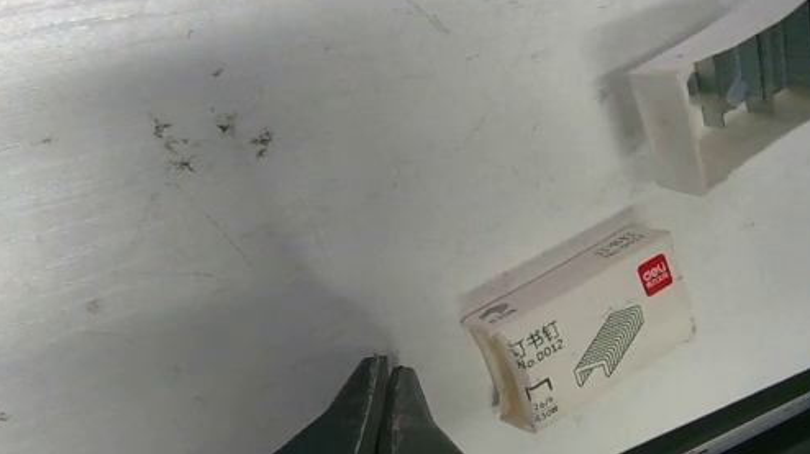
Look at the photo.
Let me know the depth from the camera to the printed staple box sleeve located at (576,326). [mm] 152 millimeters
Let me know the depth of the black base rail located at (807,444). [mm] 236 millimeters
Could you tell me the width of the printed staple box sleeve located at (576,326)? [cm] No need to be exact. 3 centimeters
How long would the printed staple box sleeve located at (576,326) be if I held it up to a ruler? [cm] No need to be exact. 5 centimeters
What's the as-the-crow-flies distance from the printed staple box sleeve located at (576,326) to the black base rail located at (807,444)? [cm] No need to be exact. 14 centimeters
